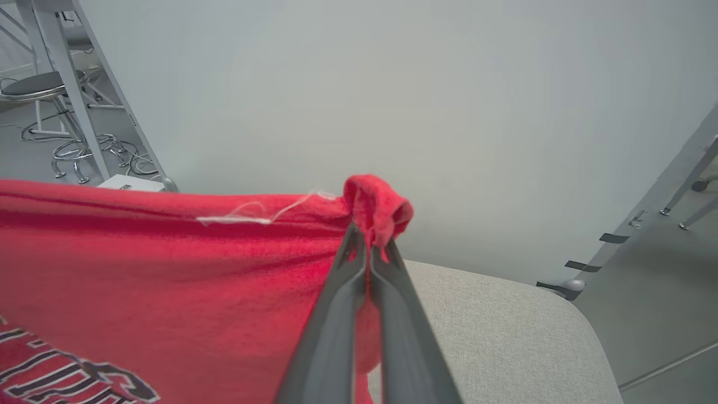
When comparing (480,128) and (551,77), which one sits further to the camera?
(480,128)

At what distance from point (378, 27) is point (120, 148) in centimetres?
175.1

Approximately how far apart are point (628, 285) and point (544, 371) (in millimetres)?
873

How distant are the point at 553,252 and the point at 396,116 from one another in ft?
1.457

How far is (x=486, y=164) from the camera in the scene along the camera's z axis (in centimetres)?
51.0

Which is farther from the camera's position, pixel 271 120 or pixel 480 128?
pixel 271 120

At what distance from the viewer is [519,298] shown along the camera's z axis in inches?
17.28

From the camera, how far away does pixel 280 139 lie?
63.2 centimetres

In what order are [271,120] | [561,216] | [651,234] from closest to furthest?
[561,216] < [271,120] < [651,234]

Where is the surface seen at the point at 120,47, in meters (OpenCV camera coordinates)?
(-0.556, -0.361, 0.618)

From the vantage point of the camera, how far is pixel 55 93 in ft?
3.715

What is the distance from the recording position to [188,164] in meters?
0.813

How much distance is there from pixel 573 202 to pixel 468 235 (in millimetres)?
209

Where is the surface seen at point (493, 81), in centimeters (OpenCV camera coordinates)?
(21.0, -18.6, 42.4)

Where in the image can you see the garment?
(168,263)

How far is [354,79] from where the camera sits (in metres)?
0.493

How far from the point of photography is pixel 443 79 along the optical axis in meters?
0.446

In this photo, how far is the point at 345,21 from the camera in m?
0.439
